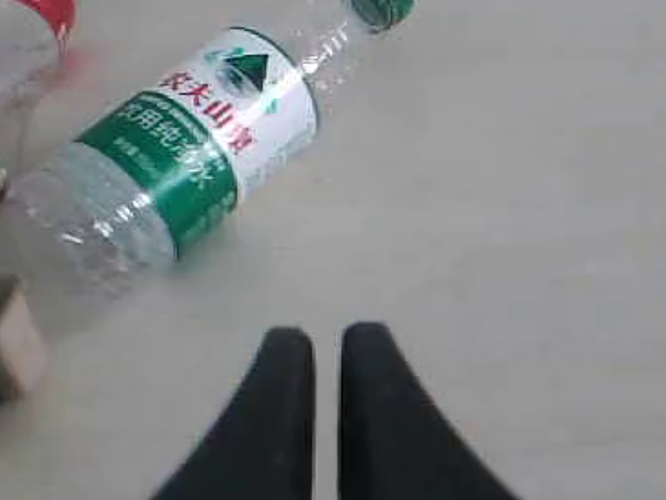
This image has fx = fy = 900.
**To reach the green-capped bottle near column 196, row 141 from the image centre, should the gripper move away from or towards the image's left edge?**
towards

**To centre the green-capped bottle near column 196, row 141 in the frame, would a left or right pan of the camera help?**
left

